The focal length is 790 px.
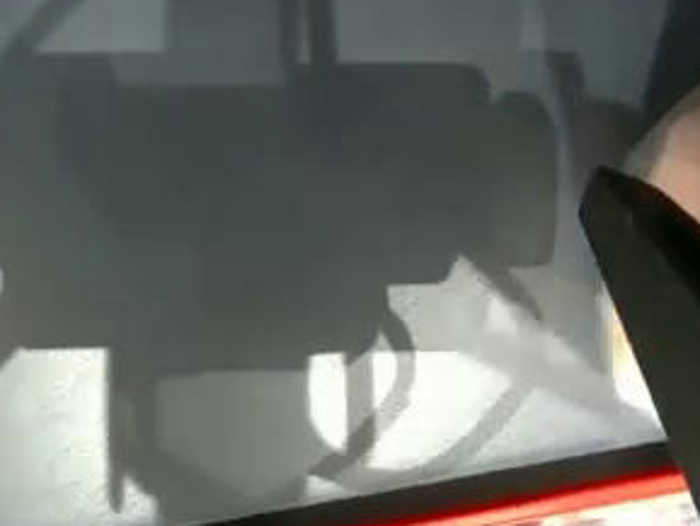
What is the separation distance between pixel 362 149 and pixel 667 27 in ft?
0.211

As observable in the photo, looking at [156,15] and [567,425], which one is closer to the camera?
[156,15]

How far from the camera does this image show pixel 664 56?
16.8 cm

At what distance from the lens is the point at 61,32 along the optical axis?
14.2 centimetres

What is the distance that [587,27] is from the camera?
0.534 ft

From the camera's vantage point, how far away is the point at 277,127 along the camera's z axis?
0.508 ft

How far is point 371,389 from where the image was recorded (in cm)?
17.0

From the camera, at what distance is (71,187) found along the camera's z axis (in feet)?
0.488

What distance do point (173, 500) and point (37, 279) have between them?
54mm

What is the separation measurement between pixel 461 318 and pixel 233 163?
5.7cm

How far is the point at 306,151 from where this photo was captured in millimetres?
157

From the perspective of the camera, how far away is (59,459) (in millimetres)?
158

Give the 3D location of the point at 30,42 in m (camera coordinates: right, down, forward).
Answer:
(-0.060, -0.041, 0.142)

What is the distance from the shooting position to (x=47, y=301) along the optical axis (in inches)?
5.98

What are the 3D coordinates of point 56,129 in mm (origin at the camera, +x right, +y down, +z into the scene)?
(-56, -25, 146)

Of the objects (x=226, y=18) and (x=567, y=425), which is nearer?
(x=226, y=18)

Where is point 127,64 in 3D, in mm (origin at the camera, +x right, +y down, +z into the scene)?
(-42, -38, 146)

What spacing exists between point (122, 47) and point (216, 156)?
0.027 m

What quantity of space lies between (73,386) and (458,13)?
10.6 cm

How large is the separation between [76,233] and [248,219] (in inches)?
1.33
